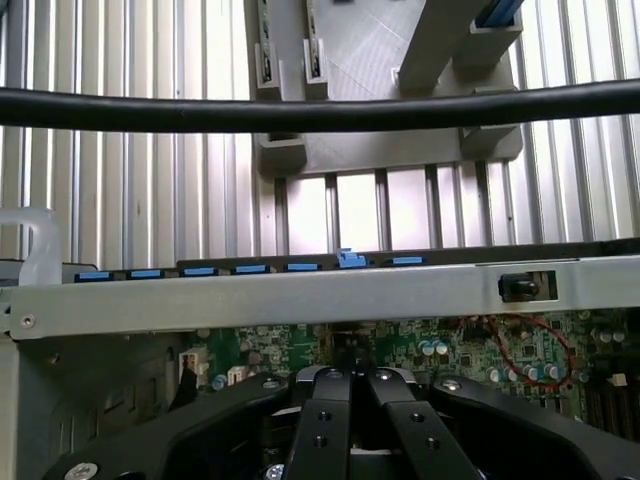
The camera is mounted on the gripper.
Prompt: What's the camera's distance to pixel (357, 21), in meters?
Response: Estimated at 0.315 m.

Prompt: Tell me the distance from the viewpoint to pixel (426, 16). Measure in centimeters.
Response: Somewhere near 23.3 cm.

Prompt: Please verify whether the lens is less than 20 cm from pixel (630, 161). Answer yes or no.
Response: No

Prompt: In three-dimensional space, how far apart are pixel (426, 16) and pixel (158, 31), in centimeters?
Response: Straight line: 21.7 cm.

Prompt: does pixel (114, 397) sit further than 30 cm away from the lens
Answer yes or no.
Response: No

